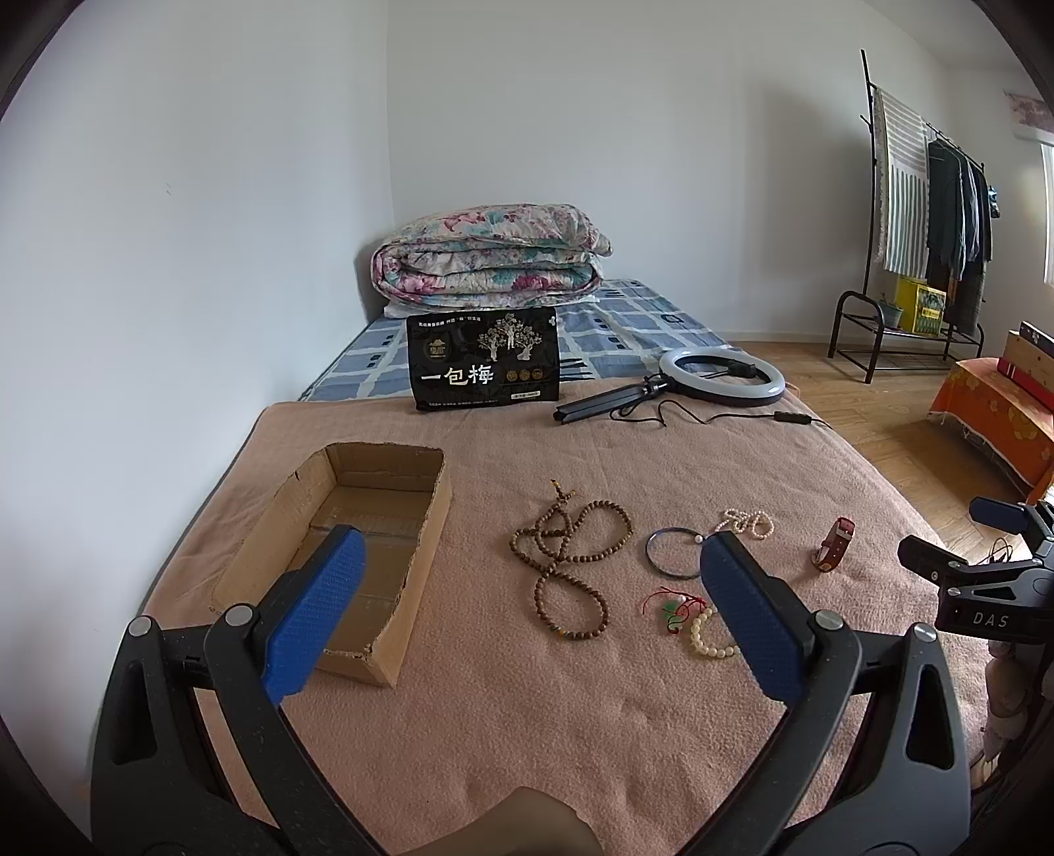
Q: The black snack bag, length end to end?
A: 0.233 m
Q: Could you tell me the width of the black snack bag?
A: 0.148 m
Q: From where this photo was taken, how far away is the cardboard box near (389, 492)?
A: 0.462 m
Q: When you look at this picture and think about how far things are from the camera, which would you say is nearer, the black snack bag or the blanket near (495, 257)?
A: The black snack bag
